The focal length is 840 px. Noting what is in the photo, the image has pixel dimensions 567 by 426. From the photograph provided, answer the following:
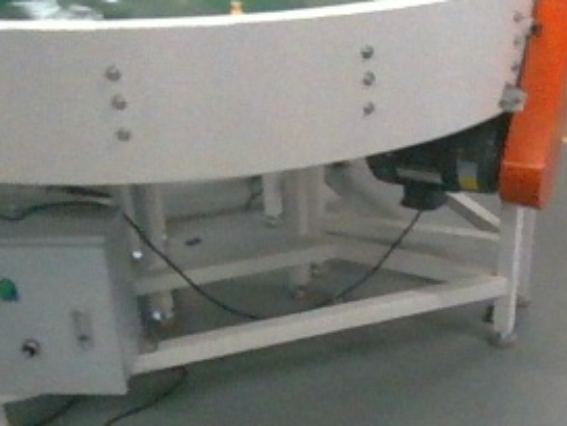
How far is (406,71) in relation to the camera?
137.0 centimetres

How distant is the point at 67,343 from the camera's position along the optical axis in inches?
60.03

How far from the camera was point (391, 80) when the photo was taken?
1360mm

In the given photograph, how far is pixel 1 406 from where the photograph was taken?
1611 millimetres

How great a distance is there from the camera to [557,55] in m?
1.566

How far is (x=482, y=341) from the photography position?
1935 mm

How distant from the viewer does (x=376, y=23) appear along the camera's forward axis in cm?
132.1

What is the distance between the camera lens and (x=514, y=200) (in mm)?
1599

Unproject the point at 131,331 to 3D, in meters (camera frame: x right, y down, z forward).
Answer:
(-0.278, 0.224, 1.598)

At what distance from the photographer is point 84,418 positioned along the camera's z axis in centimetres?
178.0

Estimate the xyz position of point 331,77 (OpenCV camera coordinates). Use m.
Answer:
(0.075, -0.202, 1.314)
